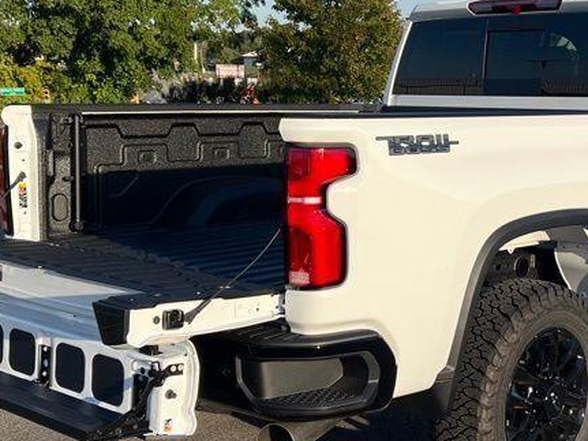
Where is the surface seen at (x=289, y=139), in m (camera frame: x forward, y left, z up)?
(2.97, 0.01, 0.24)

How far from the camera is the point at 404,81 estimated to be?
5634 millimetres

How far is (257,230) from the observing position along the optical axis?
4.92 meters

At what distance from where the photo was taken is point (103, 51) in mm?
30316

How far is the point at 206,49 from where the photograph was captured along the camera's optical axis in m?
35.2

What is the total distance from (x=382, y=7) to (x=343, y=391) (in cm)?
2305

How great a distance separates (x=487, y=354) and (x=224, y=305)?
38.8 inches

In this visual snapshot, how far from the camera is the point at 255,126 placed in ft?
17.5

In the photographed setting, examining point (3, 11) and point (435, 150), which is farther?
point (3, 11)

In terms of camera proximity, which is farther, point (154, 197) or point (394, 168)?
point (154, 197)

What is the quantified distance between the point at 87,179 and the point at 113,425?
67.1 inches

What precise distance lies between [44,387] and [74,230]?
108cm

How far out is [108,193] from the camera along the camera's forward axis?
4.77 m

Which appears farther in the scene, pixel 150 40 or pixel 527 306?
pixel 150 40

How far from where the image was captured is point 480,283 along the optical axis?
11.5ft

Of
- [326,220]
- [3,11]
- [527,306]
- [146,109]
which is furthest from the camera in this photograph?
[3,11]

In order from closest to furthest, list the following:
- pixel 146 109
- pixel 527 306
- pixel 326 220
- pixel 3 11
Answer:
pixel 326 220 → pixel 527 306 → pixel 146 109 → pixel 3 11

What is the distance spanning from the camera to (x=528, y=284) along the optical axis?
3.64 m

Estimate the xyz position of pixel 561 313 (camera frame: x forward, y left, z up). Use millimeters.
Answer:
(3646, -1006, -351)

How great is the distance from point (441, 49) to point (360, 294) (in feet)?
8.91

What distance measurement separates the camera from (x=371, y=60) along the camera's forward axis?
24.9m

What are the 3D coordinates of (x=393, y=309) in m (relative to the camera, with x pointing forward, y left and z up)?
(3.15, -0.32, -0.28)

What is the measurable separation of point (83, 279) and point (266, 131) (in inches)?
76.3
